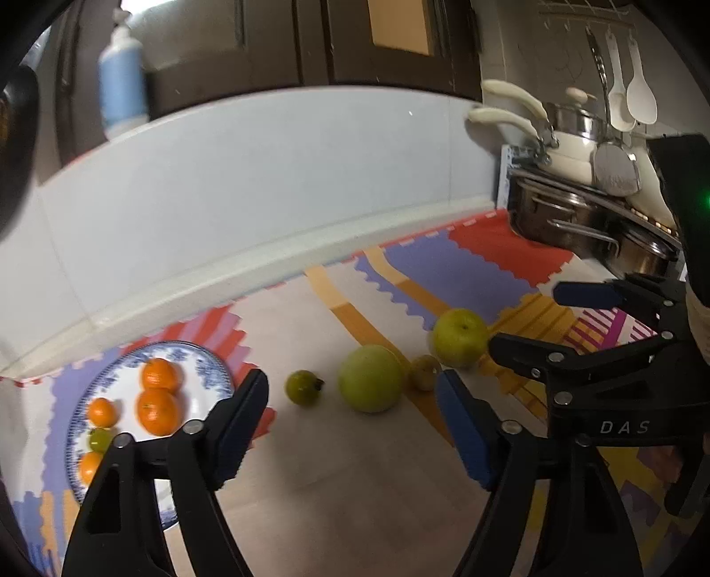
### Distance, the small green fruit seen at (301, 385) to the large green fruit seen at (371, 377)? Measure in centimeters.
5cm.

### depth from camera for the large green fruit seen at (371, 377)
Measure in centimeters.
18cm.

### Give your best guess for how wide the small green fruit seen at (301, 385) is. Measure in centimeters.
3cm.

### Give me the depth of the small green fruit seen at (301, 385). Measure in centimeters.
19cm.

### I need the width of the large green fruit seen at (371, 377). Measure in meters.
0.05m.

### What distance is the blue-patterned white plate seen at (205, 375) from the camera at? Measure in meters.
0.22m.

